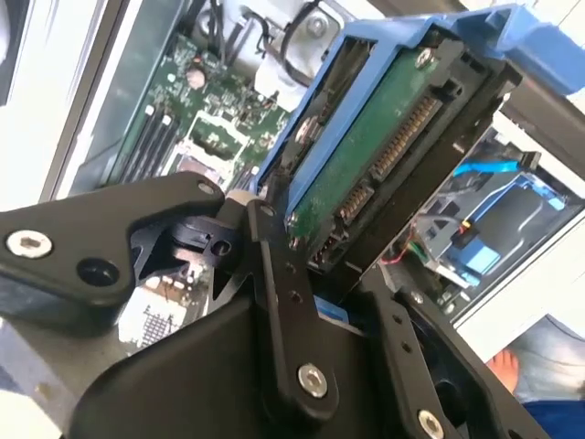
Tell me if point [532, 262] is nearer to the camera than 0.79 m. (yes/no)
yes
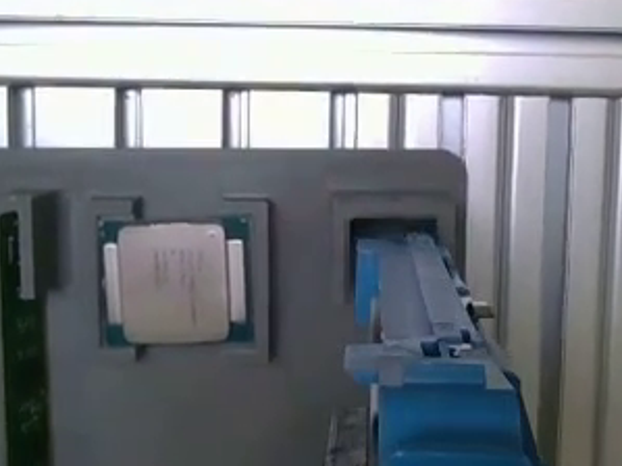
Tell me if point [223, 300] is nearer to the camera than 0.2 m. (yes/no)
no
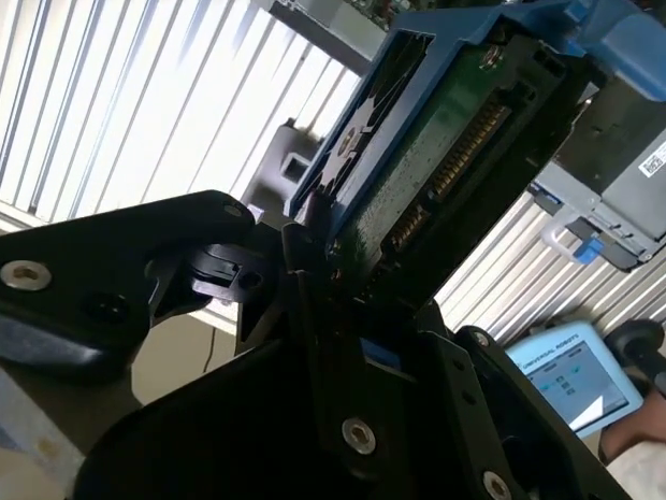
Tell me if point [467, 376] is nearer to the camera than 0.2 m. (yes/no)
yes
